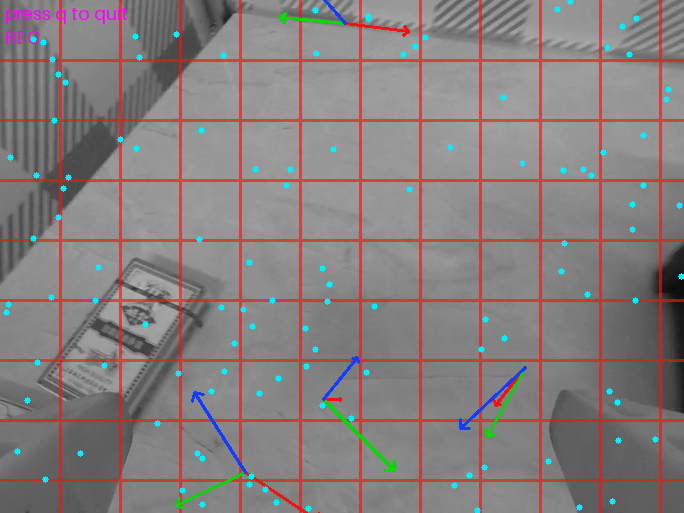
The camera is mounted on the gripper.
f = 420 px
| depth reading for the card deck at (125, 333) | 240 millimetres. |
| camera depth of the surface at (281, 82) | 385 millimetres. |
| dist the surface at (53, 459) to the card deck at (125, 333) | 186 millimetres. |
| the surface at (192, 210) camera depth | 312 millimetres. |
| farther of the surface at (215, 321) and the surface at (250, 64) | The surface at (250, 64). |
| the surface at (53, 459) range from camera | 70 millimetres. |
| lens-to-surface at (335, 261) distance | 278 millimetres. |
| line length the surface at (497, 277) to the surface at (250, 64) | 306 millimetres. |
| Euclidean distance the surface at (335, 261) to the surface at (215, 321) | 85 millimetres. |
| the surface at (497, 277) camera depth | 261 millimetres. |
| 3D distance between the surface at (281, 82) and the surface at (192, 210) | 156 millimetres. |
